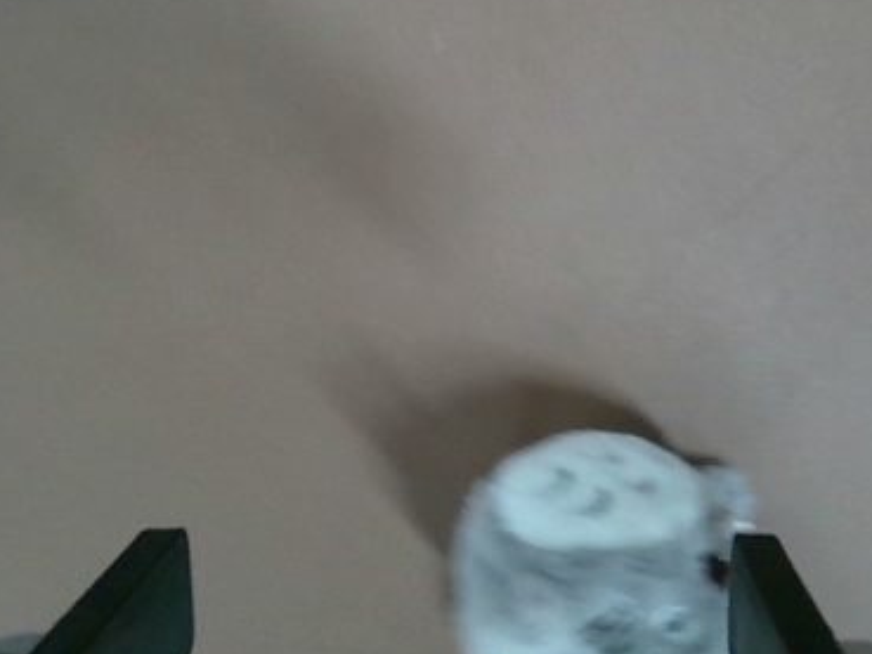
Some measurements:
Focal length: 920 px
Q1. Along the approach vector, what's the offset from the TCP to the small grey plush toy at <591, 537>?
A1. 7.5 centimetres

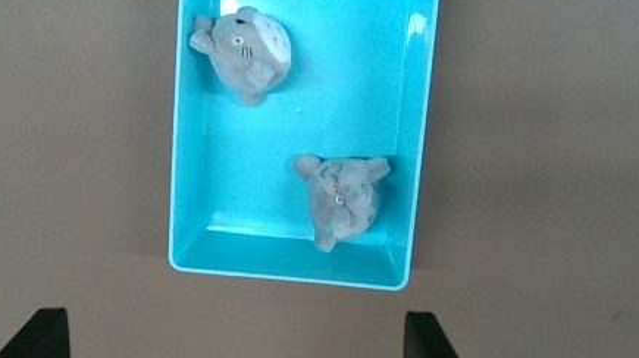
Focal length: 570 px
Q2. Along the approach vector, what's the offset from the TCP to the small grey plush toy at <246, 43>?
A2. 41.0 centimetres

